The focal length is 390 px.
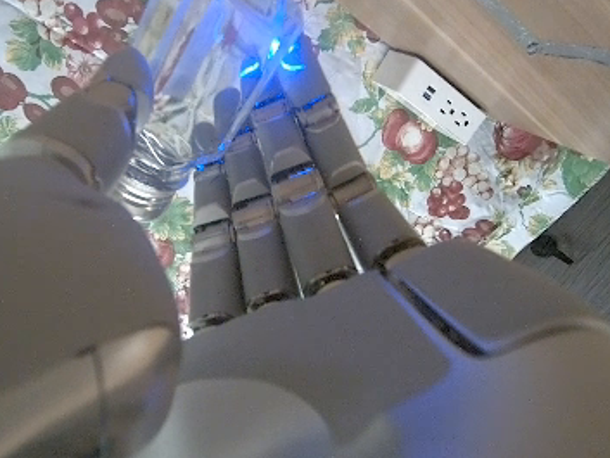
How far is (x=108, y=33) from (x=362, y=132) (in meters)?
0.351

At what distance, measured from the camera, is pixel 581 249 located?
1.492 meters

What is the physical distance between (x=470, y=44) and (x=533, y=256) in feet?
4.761

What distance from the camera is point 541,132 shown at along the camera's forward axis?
1.514 ft

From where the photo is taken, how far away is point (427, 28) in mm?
361

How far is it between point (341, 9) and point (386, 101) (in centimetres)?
13.6

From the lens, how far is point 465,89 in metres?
0.487

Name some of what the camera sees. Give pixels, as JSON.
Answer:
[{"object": "clear salt shaker", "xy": [194, 52]}]

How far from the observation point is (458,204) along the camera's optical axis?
0.624 meters

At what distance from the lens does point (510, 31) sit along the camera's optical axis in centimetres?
27.1

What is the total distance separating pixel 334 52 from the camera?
1.647ft

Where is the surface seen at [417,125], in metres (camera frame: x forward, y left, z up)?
(0.597, -0.164, 0.144)

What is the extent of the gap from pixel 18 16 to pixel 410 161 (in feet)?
1.750

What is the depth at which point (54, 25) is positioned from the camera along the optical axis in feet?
1.233

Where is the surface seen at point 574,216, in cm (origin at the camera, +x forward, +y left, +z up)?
(147.5, -92.5, 4.5)
